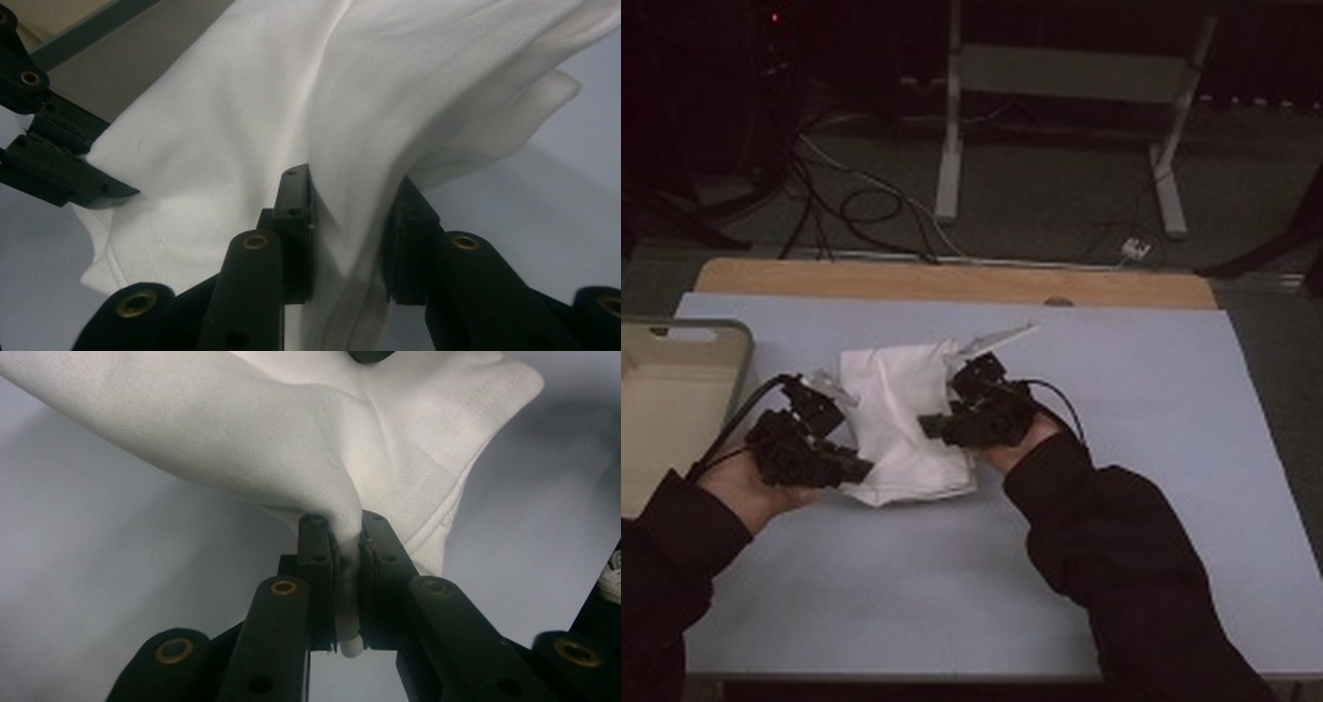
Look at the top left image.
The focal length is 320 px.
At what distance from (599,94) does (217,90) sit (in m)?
0.263

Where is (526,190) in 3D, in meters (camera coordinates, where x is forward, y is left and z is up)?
(0.201, -0.138, -0.010)

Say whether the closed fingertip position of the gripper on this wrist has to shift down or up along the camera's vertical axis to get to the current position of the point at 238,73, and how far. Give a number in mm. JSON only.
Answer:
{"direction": "up", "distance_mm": 38}

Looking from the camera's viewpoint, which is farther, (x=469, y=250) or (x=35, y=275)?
(x=35, y=275)

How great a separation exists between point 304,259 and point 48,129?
4.19 inches

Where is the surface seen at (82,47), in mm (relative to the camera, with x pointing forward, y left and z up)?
(219, 157, 88)

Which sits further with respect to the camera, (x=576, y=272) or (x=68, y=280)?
(x=68, y=280)

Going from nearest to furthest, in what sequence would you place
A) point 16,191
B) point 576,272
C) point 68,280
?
point 576,272 → point 68,280 → point 16,191

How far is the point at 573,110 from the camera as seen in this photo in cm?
21.9

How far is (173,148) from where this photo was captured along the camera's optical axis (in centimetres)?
9.7

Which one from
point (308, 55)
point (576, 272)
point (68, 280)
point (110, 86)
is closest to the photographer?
point (308, 55)

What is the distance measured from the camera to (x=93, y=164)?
3.92 inches

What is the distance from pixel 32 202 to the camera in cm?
26.9

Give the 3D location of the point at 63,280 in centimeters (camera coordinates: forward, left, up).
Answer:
(23.2, 18.1, -7.7)

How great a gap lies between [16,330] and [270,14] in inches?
10.95

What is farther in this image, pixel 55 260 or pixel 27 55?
pixel 55 260

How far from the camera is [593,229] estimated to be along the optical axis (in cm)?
18.5

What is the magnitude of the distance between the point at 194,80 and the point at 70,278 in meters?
0.218

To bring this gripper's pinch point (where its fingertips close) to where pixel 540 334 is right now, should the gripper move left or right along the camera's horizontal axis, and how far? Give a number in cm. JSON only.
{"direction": "right", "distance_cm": 2.5}

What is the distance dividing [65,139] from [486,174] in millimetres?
228

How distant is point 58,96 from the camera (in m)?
0.117

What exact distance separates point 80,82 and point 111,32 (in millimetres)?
46

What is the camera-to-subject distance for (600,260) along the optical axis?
17.7 cm

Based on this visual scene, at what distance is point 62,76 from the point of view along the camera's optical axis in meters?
0.225

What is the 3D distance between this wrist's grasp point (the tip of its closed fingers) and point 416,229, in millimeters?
44

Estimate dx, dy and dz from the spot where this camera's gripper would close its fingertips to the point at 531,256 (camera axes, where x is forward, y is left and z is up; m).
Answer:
(0.072, -0.121, -0.041)

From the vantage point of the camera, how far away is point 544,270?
0.592 ft
